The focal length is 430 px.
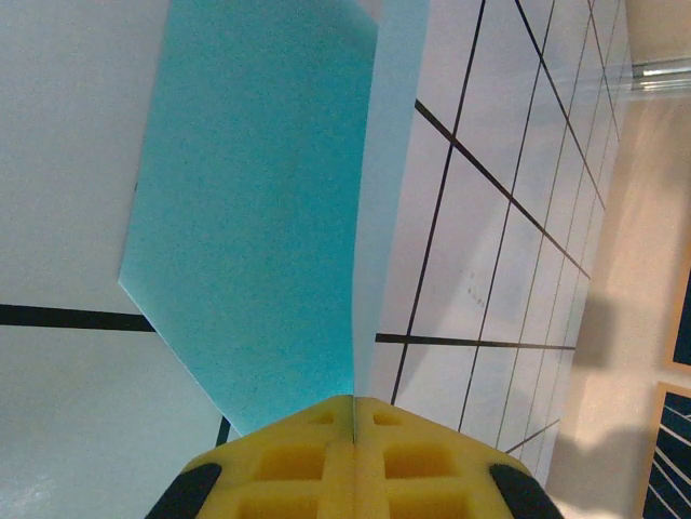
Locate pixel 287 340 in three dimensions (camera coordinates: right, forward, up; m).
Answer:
(-0.018, 0.139, -0.025)

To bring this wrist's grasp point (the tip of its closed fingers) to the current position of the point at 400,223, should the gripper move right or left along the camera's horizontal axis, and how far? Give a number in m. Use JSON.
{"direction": "right", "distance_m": 0.023}

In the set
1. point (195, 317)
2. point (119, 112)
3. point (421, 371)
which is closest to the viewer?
point (119, 112)

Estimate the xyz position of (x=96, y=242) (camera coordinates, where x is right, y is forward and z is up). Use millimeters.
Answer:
(-53, 91, 4)

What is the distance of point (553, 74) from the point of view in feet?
1.05

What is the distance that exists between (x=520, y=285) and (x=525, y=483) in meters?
0.31

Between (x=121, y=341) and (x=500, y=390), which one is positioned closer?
(x=121, y=341)

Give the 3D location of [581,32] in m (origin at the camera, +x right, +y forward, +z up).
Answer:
(0.203, 0.361, 0.195)

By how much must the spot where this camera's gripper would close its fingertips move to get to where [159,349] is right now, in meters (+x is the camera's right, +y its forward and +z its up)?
(-0.048, 0.013, 0.012)

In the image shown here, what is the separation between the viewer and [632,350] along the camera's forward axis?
602 mm

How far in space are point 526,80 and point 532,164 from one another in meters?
0.06

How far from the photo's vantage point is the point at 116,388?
0.10 metres

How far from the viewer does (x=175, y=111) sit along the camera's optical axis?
0.10 m

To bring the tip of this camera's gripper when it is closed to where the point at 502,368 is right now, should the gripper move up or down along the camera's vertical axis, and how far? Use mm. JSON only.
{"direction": "down", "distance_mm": 50}

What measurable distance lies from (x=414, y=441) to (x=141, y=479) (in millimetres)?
78

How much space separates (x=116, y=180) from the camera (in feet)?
0.30

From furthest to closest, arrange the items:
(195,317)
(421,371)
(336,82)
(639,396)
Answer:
(639,396)
(421,371)
(336,82)
(195,317)

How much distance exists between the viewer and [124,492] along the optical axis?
106mm

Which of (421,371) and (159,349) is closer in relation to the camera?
(159,349)

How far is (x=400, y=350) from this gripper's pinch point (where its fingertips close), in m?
0.11

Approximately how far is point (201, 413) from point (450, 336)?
0.16 m

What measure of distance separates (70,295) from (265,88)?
7.2 centimetres

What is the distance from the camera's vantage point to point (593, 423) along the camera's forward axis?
613 mm

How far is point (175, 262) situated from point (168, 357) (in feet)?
0.08

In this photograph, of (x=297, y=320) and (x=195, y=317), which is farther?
(x=297, y=320)

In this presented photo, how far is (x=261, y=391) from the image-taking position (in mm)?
133

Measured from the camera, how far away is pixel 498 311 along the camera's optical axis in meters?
0.31
